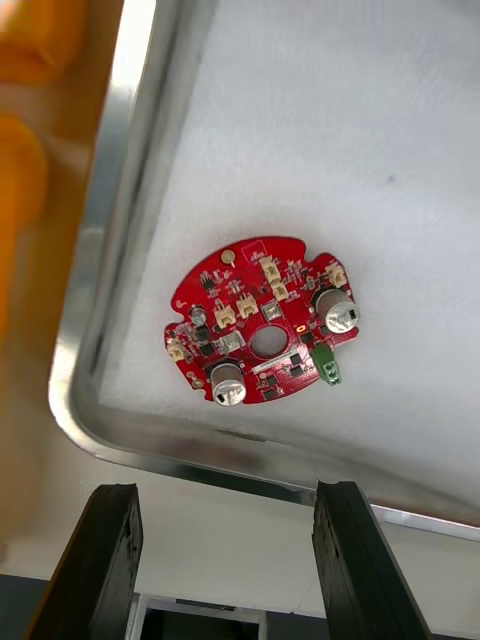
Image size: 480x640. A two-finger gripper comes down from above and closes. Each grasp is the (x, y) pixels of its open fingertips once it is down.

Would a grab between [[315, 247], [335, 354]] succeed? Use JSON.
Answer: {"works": true}

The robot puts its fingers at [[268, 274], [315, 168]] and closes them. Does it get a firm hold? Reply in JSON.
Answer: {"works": false, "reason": "misses"}

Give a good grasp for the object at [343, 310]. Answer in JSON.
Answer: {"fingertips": [[302, 285], [367, 311]]}

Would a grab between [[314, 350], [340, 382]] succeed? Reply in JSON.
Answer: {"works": false, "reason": "slips"}

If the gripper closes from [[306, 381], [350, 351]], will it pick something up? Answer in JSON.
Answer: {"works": true}

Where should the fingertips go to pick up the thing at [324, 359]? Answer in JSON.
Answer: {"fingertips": [[295, 373], [354, 359]]}

